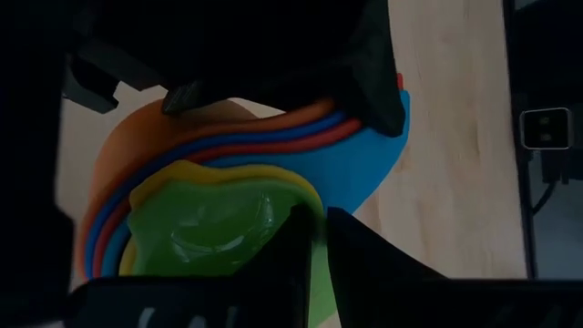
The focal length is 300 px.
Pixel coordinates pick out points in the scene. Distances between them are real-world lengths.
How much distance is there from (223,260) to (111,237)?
37mm

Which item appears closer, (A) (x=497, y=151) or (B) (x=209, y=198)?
(B) (x=209, y=198)

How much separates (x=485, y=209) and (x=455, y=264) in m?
0.076

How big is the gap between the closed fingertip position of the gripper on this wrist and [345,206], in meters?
0.010

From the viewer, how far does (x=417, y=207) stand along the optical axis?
29.9 cm

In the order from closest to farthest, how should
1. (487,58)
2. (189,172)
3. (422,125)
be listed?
(189,172), (422,125), (487,58)

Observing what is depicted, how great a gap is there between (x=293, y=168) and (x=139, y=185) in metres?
0.048

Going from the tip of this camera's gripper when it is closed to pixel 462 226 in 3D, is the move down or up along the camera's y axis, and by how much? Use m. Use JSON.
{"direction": "down", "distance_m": 0.048}

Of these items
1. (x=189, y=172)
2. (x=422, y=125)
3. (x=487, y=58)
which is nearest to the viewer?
(x=189, y=172)

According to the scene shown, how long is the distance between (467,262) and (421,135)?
161 millimetres

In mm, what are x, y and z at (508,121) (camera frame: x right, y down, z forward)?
(255, -53, 347)

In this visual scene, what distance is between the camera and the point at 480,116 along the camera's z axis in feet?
1.075

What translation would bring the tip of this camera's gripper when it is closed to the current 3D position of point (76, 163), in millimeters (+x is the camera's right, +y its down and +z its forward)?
(-153, -21, 82)

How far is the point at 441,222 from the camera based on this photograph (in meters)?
0.313

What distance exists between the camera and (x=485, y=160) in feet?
1.099

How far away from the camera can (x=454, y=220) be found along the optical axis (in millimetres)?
320

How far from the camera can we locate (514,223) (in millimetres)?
359

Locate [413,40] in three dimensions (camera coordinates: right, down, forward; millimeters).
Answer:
(117, -123, 287)

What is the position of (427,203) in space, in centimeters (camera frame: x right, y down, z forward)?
(13.9, 3.9, 30.5)

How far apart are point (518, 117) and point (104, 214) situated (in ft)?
1.311

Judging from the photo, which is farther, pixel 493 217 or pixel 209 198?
pixel 493 217

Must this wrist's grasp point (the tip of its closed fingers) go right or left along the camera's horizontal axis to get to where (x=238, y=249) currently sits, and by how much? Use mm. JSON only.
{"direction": "left", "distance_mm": 29}

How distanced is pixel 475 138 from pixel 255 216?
316mm

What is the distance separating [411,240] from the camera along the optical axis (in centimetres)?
29.8

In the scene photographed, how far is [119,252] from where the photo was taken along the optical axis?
9.8cm

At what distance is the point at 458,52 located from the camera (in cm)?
31.1

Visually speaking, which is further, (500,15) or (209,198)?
(500,15)
